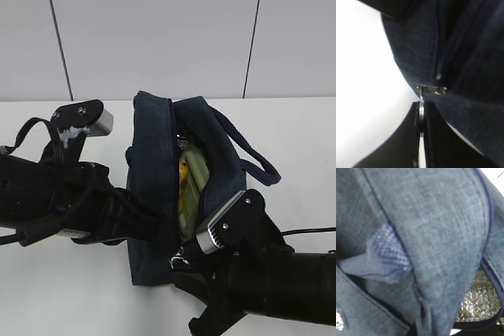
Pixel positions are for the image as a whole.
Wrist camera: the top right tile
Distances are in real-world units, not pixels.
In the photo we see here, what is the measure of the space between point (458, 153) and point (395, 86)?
0.521 feet

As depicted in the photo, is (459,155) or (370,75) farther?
(370,75)

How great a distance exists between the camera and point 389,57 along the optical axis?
23.9 centimetres

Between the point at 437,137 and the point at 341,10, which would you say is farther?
the point at 341,10

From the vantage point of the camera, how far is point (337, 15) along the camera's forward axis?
0.312m

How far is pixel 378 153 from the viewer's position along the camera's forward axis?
0.066 m

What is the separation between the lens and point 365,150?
18.5 cm

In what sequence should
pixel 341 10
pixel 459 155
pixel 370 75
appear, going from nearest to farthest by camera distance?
pixel 459 155 → pixel 370 75 → pixel 341 10

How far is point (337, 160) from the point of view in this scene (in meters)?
0.186

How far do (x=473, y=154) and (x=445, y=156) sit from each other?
0.034 feet

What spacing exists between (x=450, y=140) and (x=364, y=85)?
17.6cm

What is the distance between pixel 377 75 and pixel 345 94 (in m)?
0.046

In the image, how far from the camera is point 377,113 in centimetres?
20.3

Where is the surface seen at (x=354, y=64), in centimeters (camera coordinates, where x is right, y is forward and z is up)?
(-9.2, 24.6, 2.7)

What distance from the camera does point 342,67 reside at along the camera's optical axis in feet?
0.816

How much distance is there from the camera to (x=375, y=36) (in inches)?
10.44

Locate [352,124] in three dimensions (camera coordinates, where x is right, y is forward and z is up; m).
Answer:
(-0.077, 0.203, -0.046)
